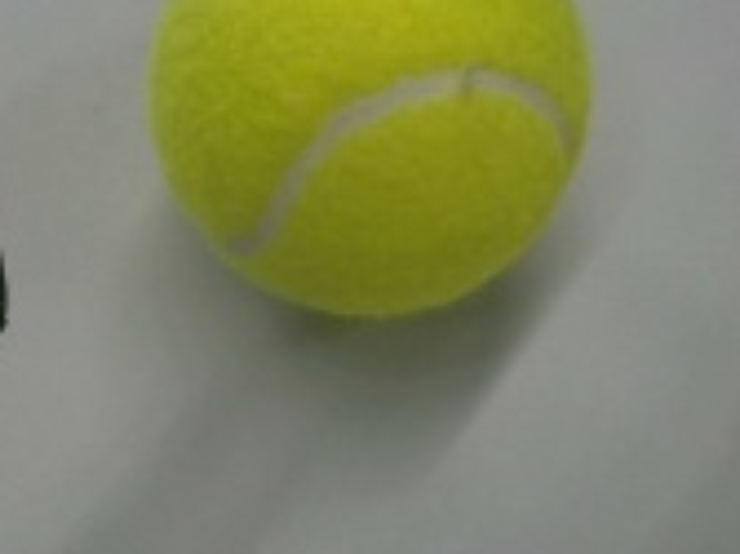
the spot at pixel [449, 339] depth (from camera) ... 168 mm
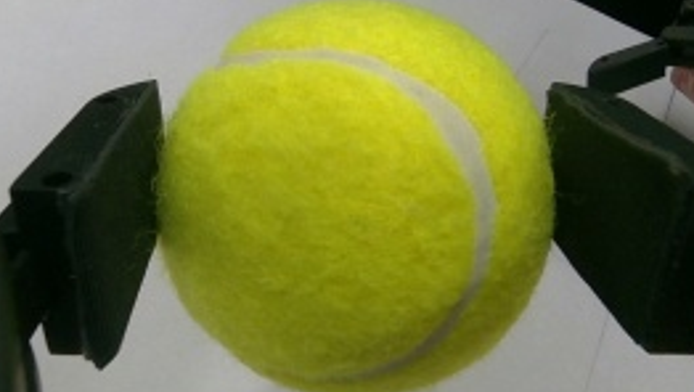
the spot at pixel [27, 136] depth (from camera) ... 243 mm
